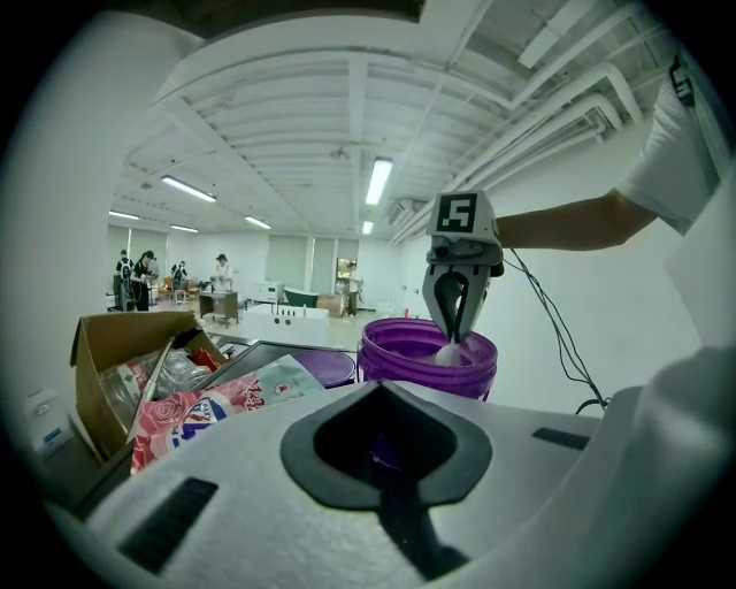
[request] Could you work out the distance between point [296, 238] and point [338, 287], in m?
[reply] 1.762
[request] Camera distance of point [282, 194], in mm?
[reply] 3050
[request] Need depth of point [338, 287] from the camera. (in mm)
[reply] 4576
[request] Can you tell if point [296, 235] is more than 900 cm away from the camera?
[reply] no
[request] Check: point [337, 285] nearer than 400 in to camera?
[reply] yes
